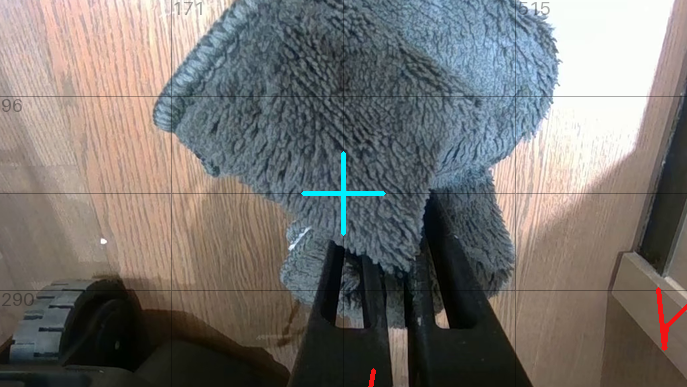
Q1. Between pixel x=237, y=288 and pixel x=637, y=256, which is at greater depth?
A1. Pixel x=237, y=288.

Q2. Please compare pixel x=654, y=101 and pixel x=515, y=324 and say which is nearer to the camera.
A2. Pixel x=654, y=101.

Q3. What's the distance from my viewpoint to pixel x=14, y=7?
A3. 17.1 inches.

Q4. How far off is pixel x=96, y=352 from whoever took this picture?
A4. 19.1 inches.

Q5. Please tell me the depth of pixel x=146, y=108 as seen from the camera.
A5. 18.5 inches.

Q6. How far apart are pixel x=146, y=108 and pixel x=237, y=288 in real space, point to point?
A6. 9.7 inches.

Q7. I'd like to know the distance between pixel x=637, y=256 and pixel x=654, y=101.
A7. 5.9 inches.

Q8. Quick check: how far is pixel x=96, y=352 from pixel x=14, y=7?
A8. 14.6 inches.

